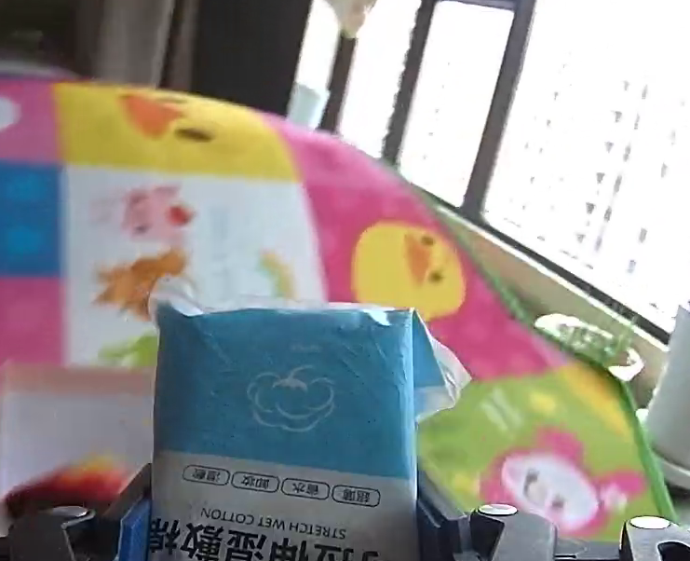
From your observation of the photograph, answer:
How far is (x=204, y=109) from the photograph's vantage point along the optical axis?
623 millimetres

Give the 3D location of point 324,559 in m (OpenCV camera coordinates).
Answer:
(-0.003, 0.047, 0.111)

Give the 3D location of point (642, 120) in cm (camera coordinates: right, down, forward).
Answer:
(106.6, -57.2, 228.8)

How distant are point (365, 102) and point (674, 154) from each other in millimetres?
1852

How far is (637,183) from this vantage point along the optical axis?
2.320m

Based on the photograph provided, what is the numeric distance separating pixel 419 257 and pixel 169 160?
8.96 inches

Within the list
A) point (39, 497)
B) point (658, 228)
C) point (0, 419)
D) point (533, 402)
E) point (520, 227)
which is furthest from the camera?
point (520, 227)

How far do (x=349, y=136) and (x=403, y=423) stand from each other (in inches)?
148.51

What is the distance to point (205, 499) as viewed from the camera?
0.116 metres

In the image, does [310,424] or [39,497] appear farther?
[39,497]

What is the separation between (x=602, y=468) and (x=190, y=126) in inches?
16.99

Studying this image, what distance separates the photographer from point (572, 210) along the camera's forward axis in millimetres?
2551

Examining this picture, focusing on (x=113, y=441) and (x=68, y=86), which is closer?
(x=113, y=441)

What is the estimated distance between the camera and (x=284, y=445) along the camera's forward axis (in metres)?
0.122

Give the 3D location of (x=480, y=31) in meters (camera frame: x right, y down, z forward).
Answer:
(0.598, -1.070, 2.838)

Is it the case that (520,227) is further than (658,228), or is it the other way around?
(520,227)

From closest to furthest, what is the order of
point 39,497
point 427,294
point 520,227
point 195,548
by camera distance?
point 195,548
point 39,497
point 427,294
point 520,227

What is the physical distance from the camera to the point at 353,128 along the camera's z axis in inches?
149.13

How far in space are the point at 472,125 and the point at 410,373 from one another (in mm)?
2905

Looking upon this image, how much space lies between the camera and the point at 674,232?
221.1 cm

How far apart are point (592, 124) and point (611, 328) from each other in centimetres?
81.2

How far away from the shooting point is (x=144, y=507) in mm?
111

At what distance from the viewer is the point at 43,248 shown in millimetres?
438
